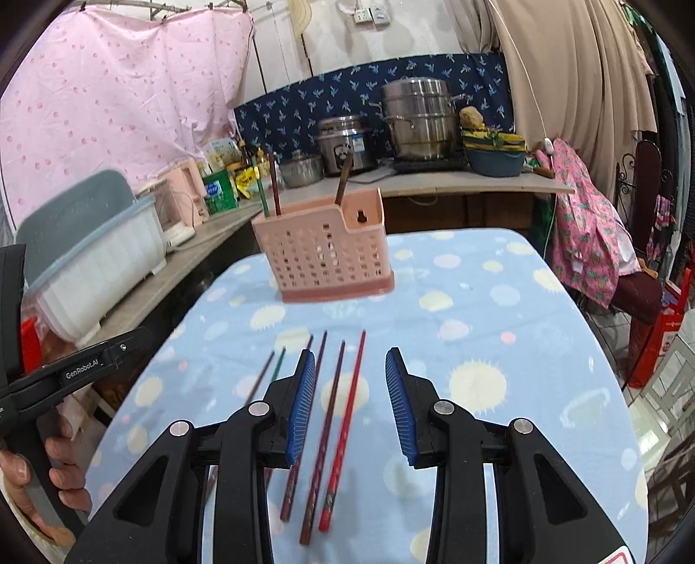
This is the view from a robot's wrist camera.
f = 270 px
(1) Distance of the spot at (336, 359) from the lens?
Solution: about 31.2 cm
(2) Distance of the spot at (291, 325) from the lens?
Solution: about 38.4 cm
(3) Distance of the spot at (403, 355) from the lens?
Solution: about 29.7 cm
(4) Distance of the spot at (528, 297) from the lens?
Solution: about 31.7 cm
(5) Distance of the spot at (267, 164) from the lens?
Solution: about 115.2 cm
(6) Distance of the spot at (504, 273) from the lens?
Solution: about 37.2 cm
